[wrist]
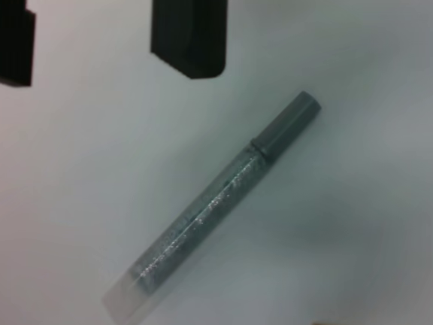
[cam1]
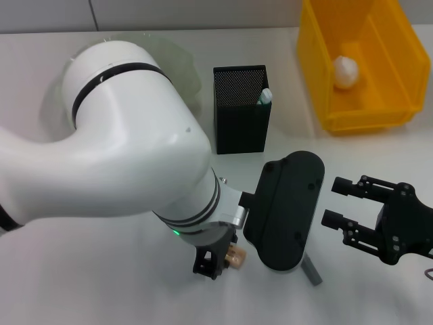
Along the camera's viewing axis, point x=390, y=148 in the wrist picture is 19.5 cm out.
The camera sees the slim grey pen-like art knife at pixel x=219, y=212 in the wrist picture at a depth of 19.8 cm.
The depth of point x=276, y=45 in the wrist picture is 21.1 cm.
